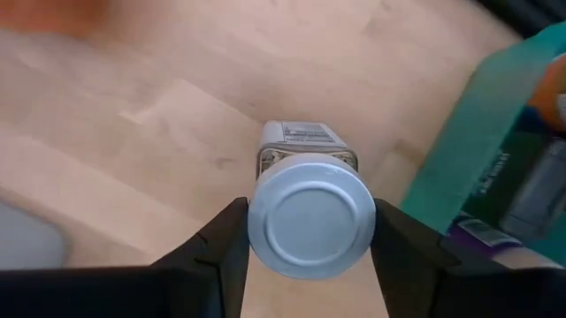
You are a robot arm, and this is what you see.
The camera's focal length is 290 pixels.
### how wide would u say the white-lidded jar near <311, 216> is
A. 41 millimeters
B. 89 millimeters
A. 41 millimeters

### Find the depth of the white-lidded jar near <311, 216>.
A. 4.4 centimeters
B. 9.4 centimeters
B. 9.4 centimeters

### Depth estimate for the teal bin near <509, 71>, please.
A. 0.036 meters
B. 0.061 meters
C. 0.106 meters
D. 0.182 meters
D. 0.182 meters

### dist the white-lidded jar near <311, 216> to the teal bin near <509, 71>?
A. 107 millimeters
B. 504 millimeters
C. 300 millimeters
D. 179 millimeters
D. 179 millimeters

